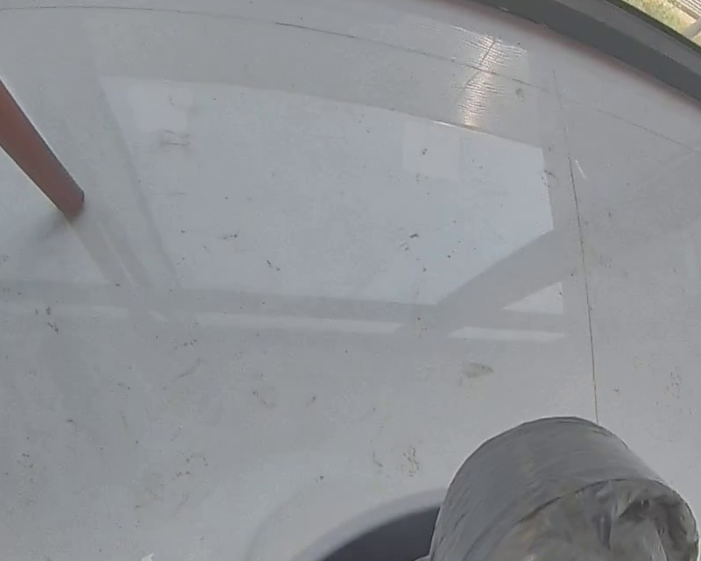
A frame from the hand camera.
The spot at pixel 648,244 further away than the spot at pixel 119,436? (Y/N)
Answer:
Y
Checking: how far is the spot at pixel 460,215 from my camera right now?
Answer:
Maybe 50cm.
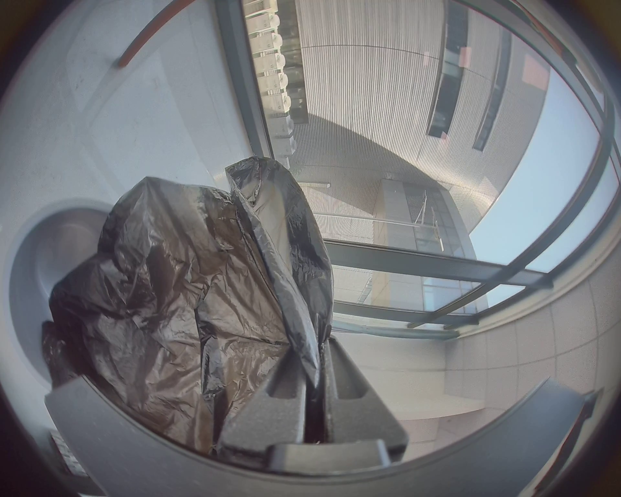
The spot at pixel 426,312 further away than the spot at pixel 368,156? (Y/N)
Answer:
Y
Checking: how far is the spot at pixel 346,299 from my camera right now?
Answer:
Maybe 230cm.
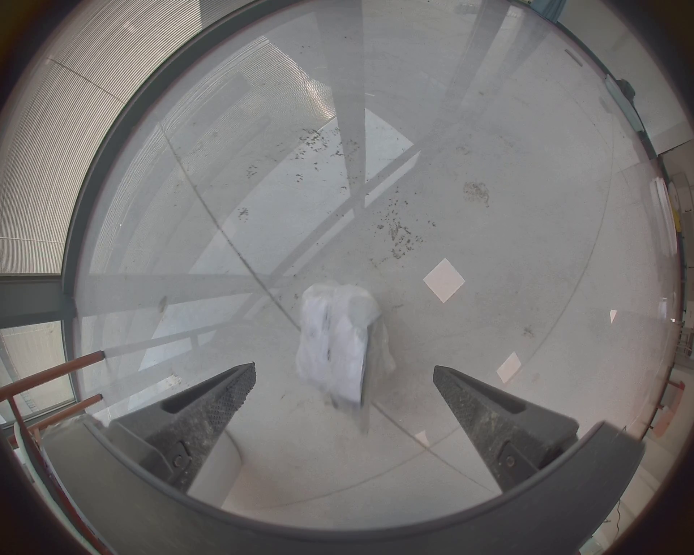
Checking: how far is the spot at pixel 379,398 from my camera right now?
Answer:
Maybe 20cm.
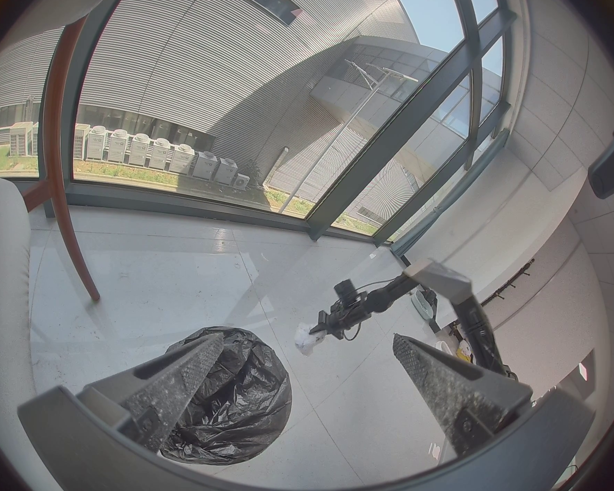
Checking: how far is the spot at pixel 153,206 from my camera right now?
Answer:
Maybe 60cm.
